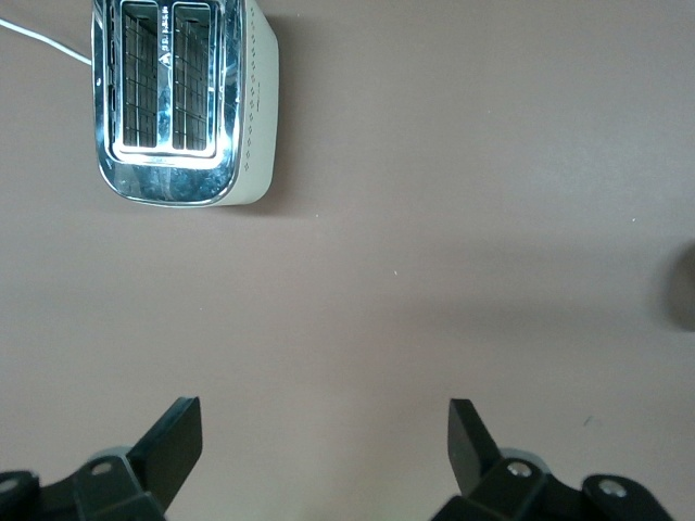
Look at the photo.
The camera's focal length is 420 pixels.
Assess if pixel (671,114) is at a larger distance from the camera than pixel (33,439). True or false?

False.

From this vantage point, how far off is pixel (127,452)?

Around 11.7 cm.

How much further from the camera does pixel (501,346) appear to be than pixel (117,478)?

Around 52.3 cm.

I'd like the distance from the camera to pixel (88,259).

Around 63.3 cm.

